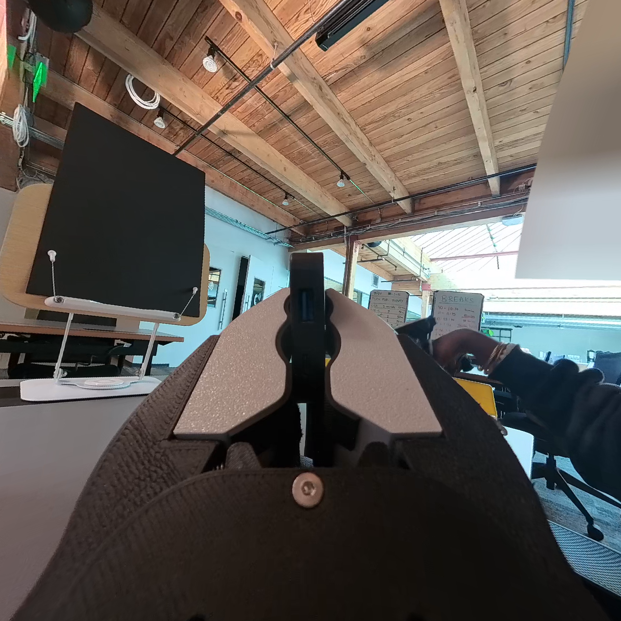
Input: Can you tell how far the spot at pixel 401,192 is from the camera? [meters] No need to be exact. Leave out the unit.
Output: 4.2
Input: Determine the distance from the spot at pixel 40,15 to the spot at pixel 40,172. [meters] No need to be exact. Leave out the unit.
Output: 4.3
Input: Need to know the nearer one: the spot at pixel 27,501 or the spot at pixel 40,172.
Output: spot at pixel 27,501
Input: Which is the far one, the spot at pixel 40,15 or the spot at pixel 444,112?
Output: spot at pixel 444,112
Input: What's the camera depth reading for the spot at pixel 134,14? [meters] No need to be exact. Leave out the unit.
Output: 2.3
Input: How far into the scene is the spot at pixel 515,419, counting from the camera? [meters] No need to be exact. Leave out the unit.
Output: 1.8
